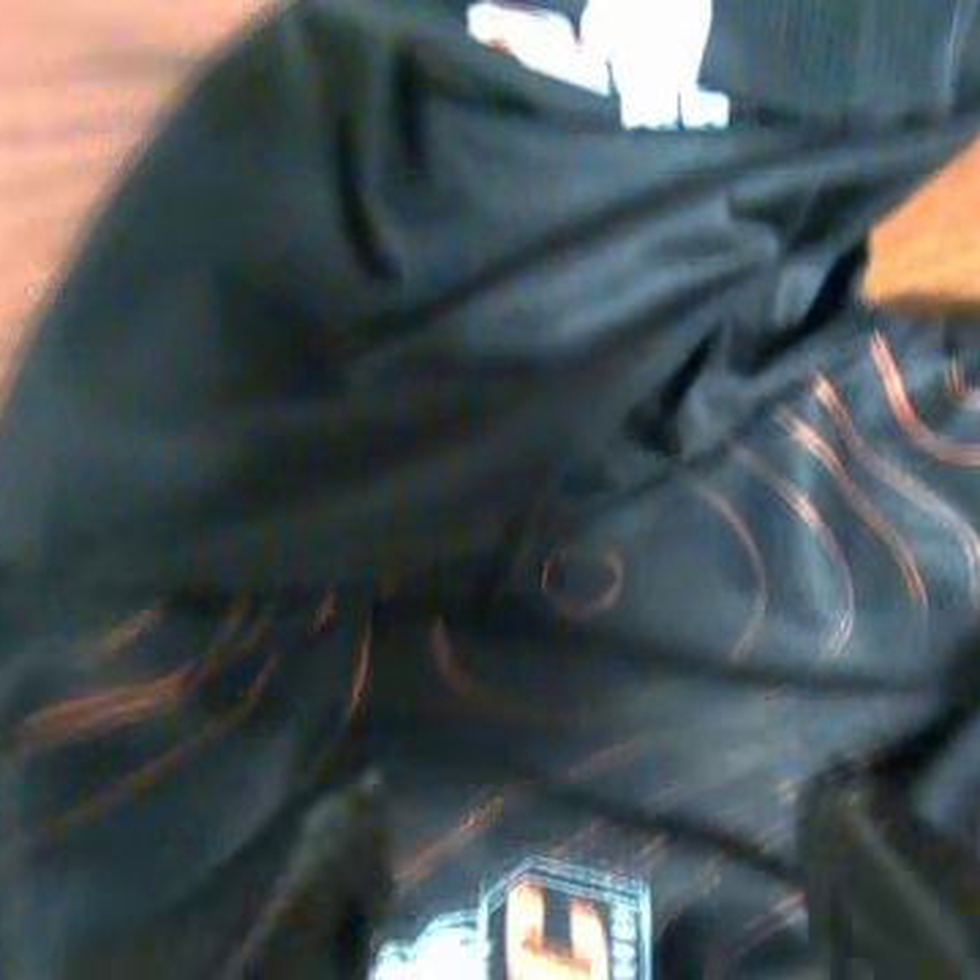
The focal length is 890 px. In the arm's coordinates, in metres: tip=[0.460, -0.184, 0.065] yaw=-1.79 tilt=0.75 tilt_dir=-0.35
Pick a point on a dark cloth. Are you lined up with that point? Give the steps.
Dark cloth: pixel (545, 543)
Where the gripper would land if lowered straight down: (545, 782)
Error right in the image ~ -0.002 m
Error up in the image ~ 0.044 m
Image right, in the arm's axes = (cos(yaw), sin(yaw)) = (cos(-1.79), sin(-1.79)) = (-0.217, -0.976)
Image up, in the arm's axes = (-sin(yaw), cos(yaw)) = (0.976, -0.217)
Move = error right * image right + error up * image up = -0.002 * (-0.217, -0.976) + 0.044 * (0.976, -0.217) = (0.043, -0.008) m
Goal = tip + move = (0.460, -0.184) + (0.043, -0.008) = (0.503, -0.192) m
Distance to move = sqrt(0.043**2 + (-0.008)**2) = 0.044 m
Lined up (within 0.02 m)? 0.044 >= 0.02, so no
